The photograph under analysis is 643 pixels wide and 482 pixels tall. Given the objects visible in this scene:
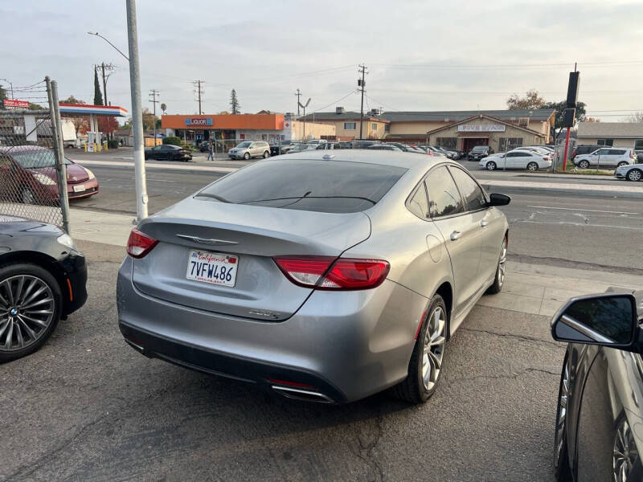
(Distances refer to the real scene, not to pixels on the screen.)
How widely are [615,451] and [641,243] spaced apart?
354 inches

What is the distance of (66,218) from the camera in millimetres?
6215

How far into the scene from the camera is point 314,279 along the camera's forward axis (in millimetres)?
2525

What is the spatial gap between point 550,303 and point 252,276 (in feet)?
13.2

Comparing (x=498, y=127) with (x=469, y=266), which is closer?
(x=469, y=266)

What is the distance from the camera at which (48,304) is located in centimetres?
400

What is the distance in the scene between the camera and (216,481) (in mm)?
2539

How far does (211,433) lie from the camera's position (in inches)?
116

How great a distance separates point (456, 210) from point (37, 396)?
3288 mm

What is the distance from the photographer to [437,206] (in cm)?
365

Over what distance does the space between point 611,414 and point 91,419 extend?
2816 millimetres

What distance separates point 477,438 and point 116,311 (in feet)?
11.6

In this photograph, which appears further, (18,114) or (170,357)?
(18,114)

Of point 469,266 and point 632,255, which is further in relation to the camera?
point 632,255

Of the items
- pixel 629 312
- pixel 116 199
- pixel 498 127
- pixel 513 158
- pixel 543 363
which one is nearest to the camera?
pixel 629 312

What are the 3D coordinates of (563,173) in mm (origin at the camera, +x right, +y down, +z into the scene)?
(15123, -4202, 31484)

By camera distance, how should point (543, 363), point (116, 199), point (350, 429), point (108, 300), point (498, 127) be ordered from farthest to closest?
point (498, 127) > point (116, 199) > point (108, 300) > point (543, 363) > point (350, 429)

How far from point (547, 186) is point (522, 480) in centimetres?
1901

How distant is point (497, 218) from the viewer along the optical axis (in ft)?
16.6

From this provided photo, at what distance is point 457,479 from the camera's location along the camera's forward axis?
2586 millimetres

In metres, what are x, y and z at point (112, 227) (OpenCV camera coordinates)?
(-3.96, -0.25, 9.55)

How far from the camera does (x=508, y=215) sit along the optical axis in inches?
487

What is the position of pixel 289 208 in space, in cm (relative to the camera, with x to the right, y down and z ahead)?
(-20, -20, 309)
